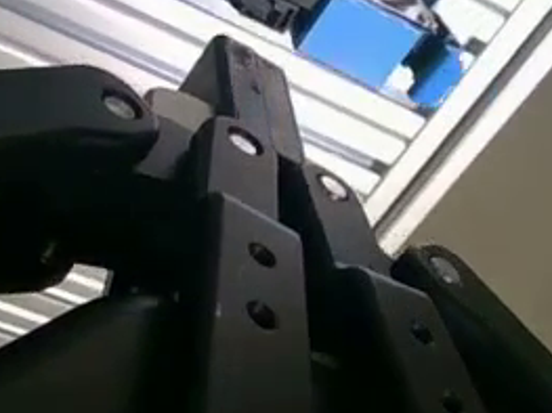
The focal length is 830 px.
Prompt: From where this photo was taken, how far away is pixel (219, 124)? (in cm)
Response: The estimated depth of pixel (219, 124) from the camera is 11.9 cm.

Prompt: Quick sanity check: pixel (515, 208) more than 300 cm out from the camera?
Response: no

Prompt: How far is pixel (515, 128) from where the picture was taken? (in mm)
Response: Measured from the camera, pixel (515, 128) is 1409 mm away.

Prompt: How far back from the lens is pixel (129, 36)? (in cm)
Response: Relative to the camera, pixel (129, 36) sits at a depth of 37.5 cm.

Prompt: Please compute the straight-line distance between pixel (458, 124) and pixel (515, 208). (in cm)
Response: The distance of pixel (458, 124) from pixel (515, 208) is about 114.2 cm.

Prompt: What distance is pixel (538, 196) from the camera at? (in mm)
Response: The depth of pixel (538, 196) is 1510 mm.

